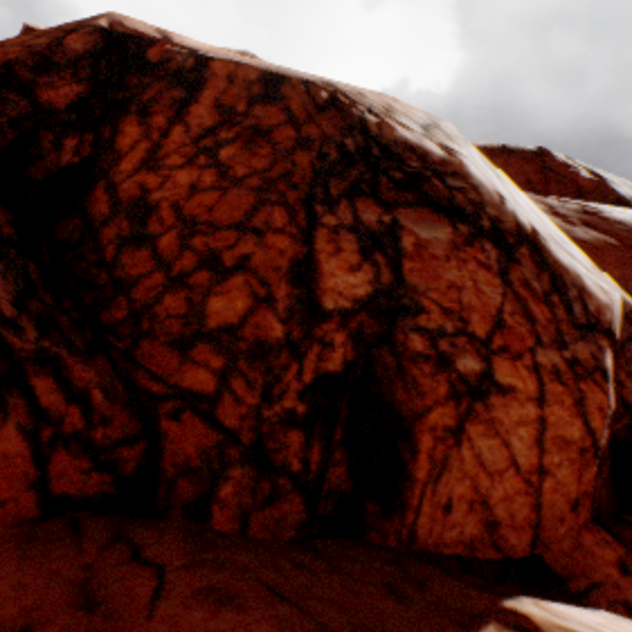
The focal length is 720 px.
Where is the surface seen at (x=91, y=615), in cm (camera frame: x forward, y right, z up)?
(629, -196, -252)

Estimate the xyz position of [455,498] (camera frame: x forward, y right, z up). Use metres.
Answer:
(9.37, 1.56, -2.09)

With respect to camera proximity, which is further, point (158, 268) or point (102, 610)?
point (158, 268)

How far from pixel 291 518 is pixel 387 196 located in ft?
13.2

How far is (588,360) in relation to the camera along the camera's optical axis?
10.6 metres

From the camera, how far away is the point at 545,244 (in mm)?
10859

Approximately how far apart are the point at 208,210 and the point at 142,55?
2.76 m

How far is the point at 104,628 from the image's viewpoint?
242 inches

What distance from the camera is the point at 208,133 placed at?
9068mm

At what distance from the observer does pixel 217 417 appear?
25.2ft

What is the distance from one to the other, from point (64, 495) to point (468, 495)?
483cm

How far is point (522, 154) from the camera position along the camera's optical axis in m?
25.4

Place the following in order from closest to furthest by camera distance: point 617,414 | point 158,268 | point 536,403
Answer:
1. point 158,268
2. point 536,403
3. point 617,414

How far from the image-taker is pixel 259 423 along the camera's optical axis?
311 inches

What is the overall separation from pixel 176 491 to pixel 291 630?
1.89m

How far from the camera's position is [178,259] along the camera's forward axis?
845 cm

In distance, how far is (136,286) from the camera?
848cm

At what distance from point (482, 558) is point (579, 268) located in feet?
15.1

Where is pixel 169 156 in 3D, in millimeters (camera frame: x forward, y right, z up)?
(9005, -1911, 2089)

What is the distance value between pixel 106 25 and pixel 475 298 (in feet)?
21.4

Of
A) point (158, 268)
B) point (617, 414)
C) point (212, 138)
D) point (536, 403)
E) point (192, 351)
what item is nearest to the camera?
point (192, 351)

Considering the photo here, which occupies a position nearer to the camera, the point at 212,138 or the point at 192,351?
the point at 192,351
